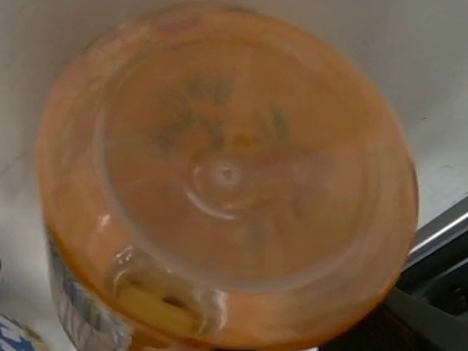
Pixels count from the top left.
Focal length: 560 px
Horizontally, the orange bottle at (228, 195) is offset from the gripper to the right.
